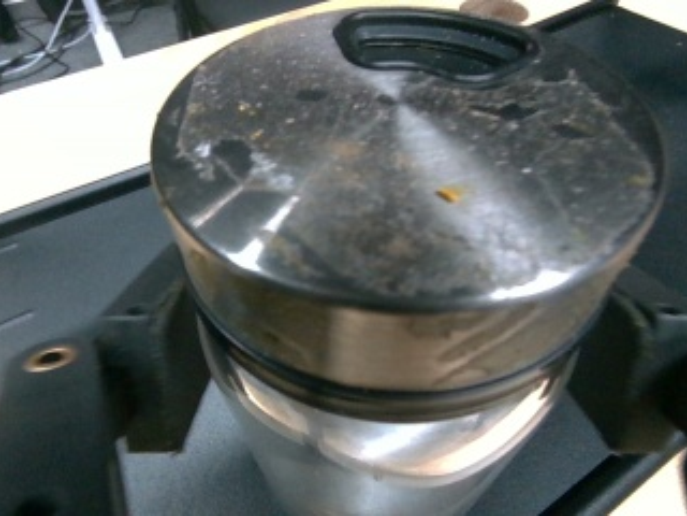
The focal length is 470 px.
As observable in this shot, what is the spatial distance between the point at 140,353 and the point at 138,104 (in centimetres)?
25.4

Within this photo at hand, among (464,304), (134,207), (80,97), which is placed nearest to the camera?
(464,304)

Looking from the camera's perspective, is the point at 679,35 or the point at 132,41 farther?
the point at 132,41

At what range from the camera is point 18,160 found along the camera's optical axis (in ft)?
0.813

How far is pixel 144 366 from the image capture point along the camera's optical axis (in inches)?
3.14

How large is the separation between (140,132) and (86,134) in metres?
0.030

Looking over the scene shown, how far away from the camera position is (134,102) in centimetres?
28.9

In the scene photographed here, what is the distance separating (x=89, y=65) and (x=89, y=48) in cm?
14.4

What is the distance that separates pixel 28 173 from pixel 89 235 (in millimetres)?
59

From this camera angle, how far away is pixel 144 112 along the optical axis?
0.282 metres

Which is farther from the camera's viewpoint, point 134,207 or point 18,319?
point 134,207

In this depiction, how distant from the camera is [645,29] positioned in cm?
34.6

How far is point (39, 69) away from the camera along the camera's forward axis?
63.89 inches

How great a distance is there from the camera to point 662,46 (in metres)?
0.329

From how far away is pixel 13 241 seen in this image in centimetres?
21.6

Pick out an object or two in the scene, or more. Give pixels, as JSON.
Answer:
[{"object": "steel-lidded jar", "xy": [400, 216]}]

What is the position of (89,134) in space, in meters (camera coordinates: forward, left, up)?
(0.265, 0.147, 0.071)

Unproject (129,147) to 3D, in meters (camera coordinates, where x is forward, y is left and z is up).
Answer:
(0.258, 0.120, 0.062)
